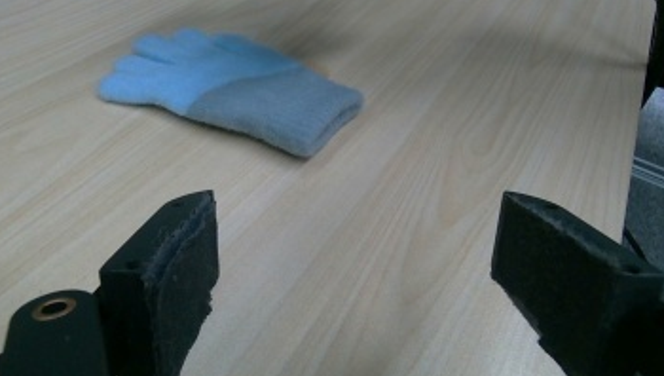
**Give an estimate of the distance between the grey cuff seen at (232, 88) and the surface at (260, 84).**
1.4 cm

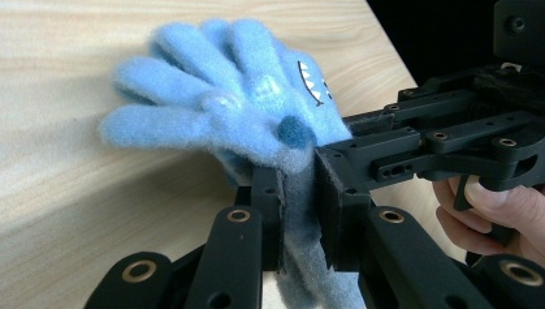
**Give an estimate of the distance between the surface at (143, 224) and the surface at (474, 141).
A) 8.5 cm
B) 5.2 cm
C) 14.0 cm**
C

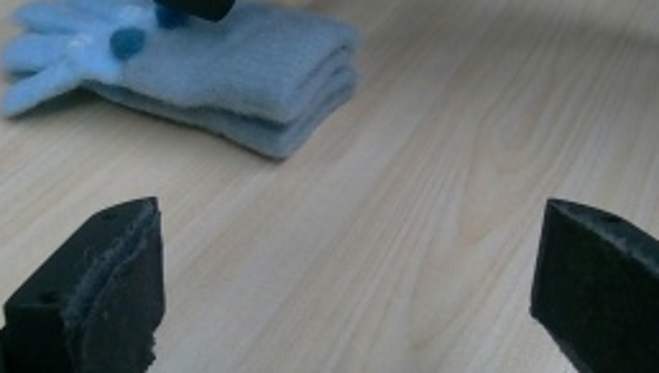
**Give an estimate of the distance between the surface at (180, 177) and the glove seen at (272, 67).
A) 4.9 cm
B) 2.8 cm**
A

